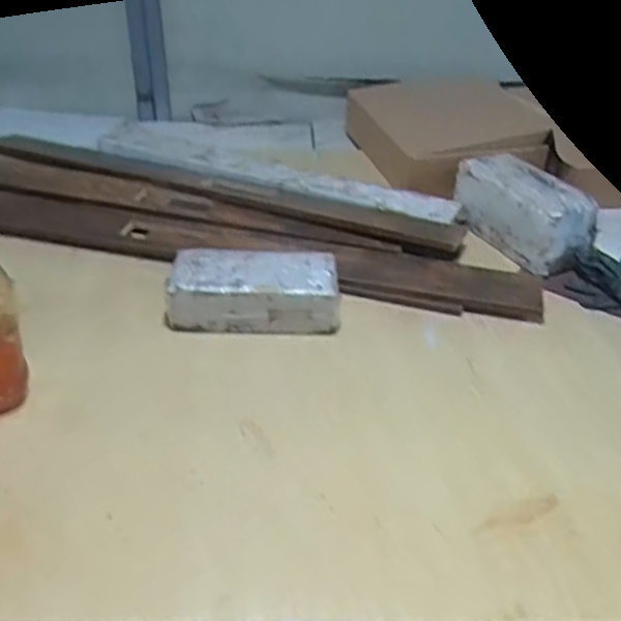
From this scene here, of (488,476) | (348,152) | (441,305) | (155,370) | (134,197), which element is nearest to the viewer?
(488,476)

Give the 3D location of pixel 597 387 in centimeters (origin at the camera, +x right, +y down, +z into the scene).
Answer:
(32.7, 8.8, 74.8)

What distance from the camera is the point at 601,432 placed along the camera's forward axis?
69.2cm

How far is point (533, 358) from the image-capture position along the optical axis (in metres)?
0.79

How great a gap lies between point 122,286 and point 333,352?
34.0 cm

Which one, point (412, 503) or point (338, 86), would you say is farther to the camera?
point (338, 86)

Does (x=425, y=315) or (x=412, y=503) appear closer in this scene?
(x=412, y=503)

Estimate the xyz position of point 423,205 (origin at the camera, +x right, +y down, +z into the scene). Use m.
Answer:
(0.177, -0.164, 1.027)

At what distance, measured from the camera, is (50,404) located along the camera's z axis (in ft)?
2.36

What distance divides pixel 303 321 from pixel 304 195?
0.32m

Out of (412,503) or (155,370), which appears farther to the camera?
(155,370)

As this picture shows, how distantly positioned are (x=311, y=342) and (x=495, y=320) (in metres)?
0.25

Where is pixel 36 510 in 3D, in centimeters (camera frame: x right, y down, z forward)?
(-24.4, 17.8, 58.4)

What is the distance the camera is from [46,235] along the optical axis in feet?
3.55

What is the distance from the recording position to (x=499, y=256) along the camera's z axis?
1.00 meters

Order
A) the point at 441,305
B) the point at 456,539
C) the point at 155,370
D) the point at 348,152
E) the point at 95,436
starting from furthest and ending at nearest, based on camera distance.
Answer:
the point at 348,152 → the point at 441,305 → the point at 155,370 → the point at 95,436 → the point at 456,539

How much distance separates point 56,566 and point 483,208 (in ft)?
2.47

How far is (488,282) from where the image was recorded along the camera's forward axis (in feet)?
2.87

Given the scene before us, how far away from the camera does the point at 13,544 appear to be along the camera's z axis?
57.1 centimetres

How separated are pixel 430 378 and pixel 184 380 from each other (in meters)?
0.28

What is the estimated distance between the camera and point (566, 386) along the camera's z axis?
2.465ft

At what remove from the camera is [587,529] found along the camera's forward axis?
587 mm

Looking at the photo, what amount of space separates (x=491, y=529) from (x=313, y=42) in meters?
1.13
